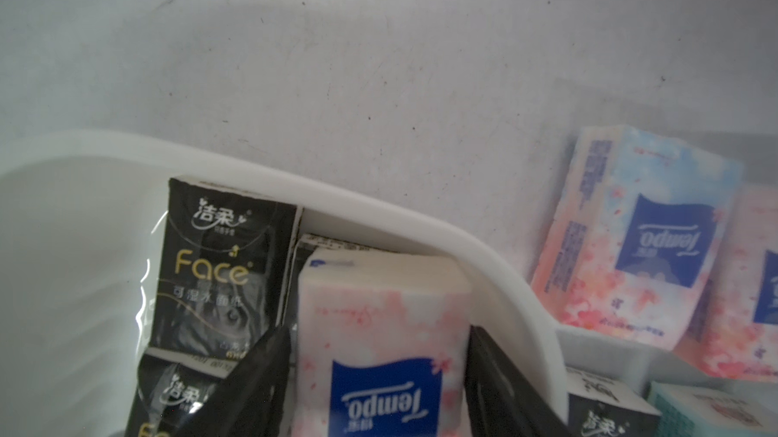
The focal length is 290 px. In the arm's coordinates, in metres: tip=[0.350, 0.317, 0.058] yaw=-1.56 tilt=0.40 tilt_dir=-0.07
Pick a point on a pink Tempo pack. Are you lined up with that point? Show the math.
Pink Tempo pack: at (380, 295)
Going straight down, the gripper lands at: (379, 343)
Offset right in the image ≈ -0.001 m
Offset up in the image ≈ 0.024 m
Image right, in the arm's axes = (cos(yaw), sin(yaw)) = (cos(-1.56), sin(-1.56)) = (0.011, -1.000)
Image up, in the arm's axes = (-sin(yaw), cos(yaw)) = (1.000, 0.011)
Move = offset right · image right + offset up · image up = -0.001 · (0.011, -1.000) + 0.024 · (1.000, 0.011) = (0.024, 0.001) m
Target = tip + move = (0.350, 0.317) + (0.024, 0.001) = (0.374, 0.318) m
Distance to move = √(0.024² + 0.001²) = 0.024 m
Lined up (within 0.02 m)? 0.024 ≥ 0.02, so no
